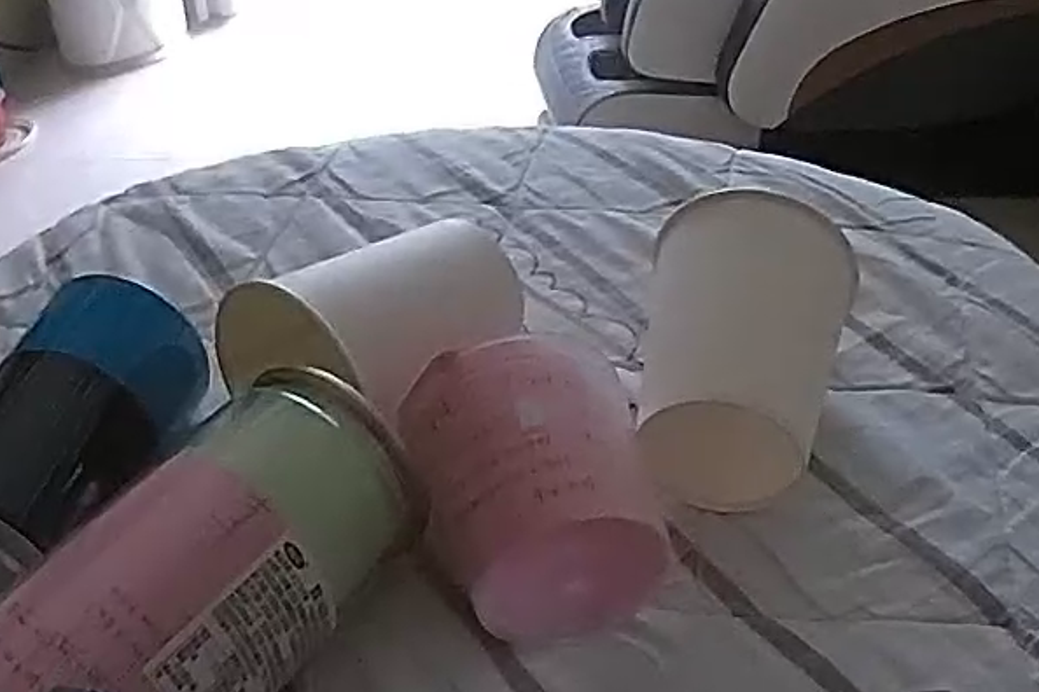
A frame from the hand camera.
<question>Turn the photo upside down with a half-turn. Is the pink cup at (x=550, y=537) then to the left or right of the white paper cup at (x=754, y=276)?</question>
<answer>right</answer>
<question>In a horizontally flipped copy of this photo, which side would the pink cup at (x=550, y=537) be on compared with the white paper cup at (x=754, y=276), left or right?</question>
<answer>right</answer>
<question>In OpenGL-style texture coordinates with v = 0 at the bottom of the image, which has the greater v, the pink cup at (x=550, y=537) or the white paper cup at (x=754, y=276)?</question>
<answer>the white paper cup</answer>
